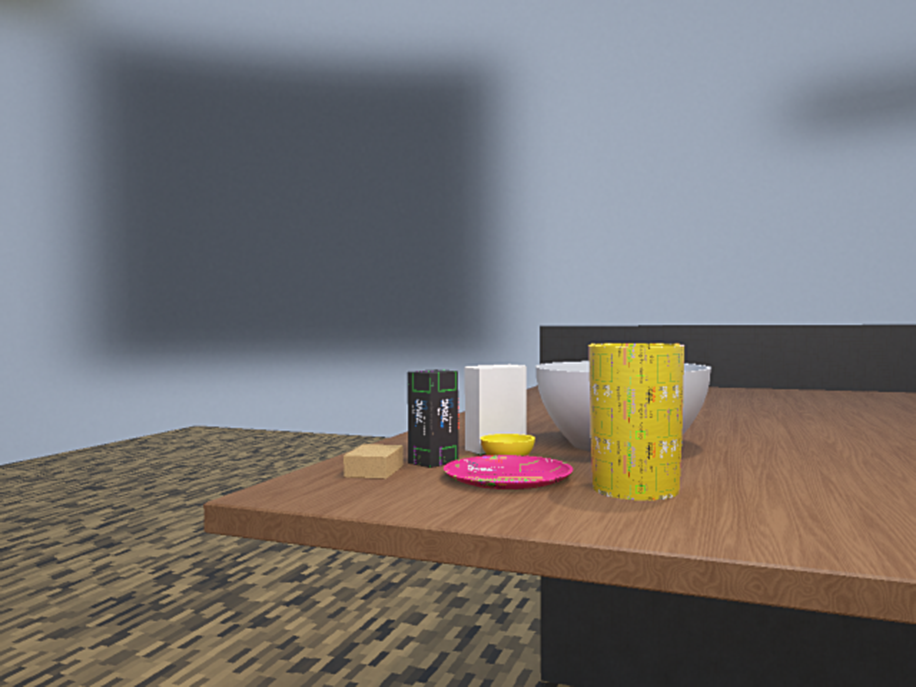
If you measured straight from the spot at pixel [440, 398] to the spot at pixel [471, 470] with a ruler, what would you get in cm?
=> 9.2cm
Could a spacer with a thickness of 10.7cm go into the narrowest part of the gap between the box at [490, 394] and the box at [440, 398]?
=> No
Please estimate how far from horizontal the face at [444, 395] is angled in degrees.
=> 90°
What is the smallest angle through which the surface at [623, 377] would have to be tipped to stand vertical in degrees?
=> 1°
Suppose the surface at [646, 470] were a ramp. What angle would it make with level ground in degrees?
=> 88°
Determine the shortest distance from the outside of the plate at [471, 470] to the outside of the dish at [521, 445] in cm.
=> 0.8cm
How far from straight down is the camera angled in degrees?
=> 88°
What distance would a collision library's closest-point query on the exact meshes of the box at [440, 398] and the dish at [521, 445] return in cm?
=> 3.0cm
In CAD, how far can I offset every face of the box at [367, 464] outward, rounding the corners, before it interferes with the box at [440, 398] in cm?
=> 1.3cm
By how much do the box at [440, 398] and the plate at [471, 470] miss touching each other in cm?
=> 3.0cm
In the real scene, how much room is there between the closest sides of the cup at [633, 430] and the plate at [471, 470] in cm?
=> 2.4cm
